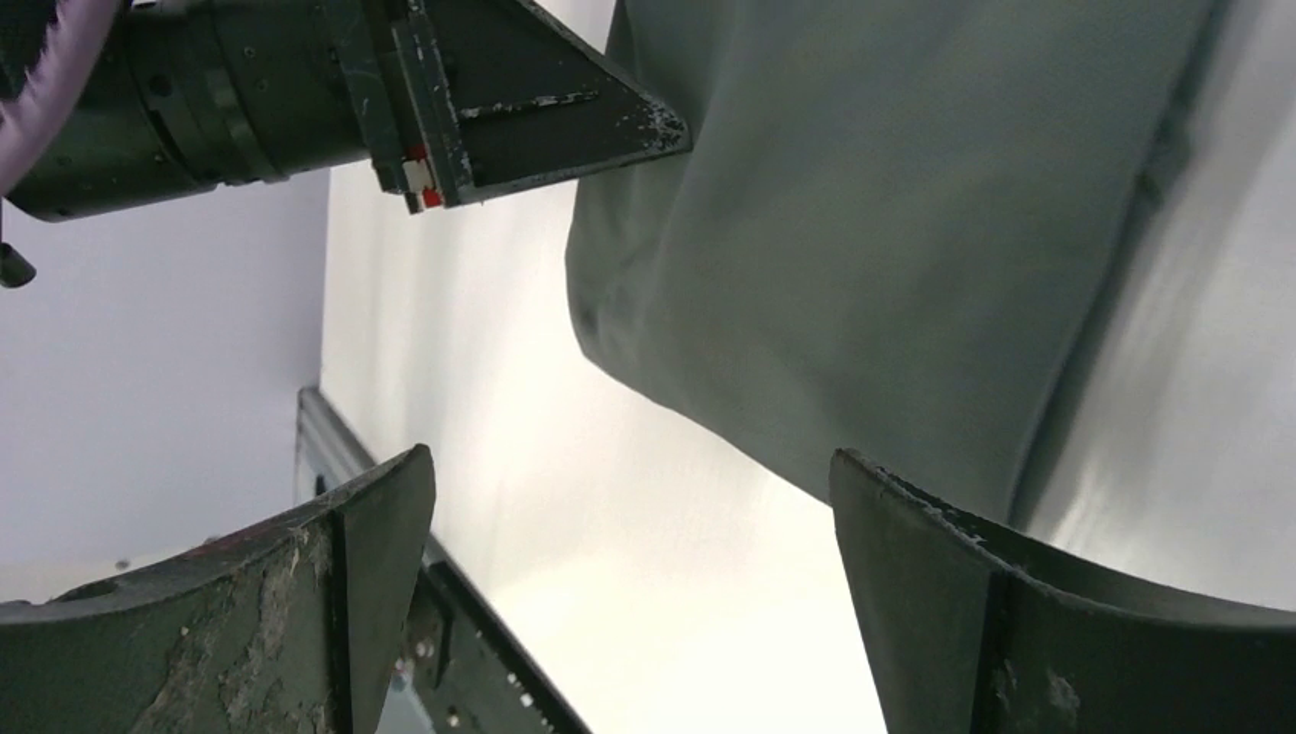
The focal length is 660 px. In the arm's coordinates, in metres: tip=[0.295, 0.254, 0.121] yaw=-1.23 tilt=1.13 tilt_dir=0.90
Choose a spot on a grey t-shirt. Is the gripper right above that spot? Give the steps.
Grey t-shirt: at (835, 274)
Going straight down, the gripper lands at: (844, 439)
Offset right in the picture ≈ -0.002 m
Offset up in the picture ≈ 0.052 m
Picture right, in the arm's axes = (cos(yaw), sin(yaw)) = (cos(-1.23), sin(-1.23)) = (0.334, -0.942)
Picture up, in the arm's axes = (-sin(yaw), cos(yaw)) = (0.942, 0.334)
Move = offset right × picture right + offset up × picture up = -0.002 × (0.334, -0.942) + 0.052 × (0.942, 0.334) = (0.048, 0.019) m
Goal = tip + move = (0.295, 0.254) + (0.048, 0.019) = (0.343, 0.273) m
Length of the move = √(0.048² + 0.019²) = 0.052 m
Lined up (within 0.02 m)? 0.052 ≥ 0.02, so no
